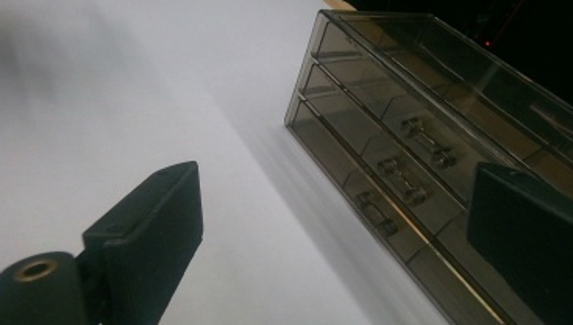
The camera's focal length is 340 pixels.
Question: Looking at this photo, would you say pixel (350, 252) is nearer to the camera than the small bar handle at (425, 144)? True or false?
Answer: False

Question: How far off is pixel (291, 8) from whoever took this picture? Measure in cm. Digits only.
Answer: 49.8

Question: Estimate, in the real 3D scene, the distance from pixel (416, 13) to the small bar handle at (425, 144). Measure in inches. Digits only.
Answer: 6.2

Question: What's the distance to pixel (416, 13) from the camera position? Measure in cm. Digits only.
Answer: 28.4

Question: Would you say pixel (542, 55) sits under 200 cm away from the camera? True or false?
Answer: True

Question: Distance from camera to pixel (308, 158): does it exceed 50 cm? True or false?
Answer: False

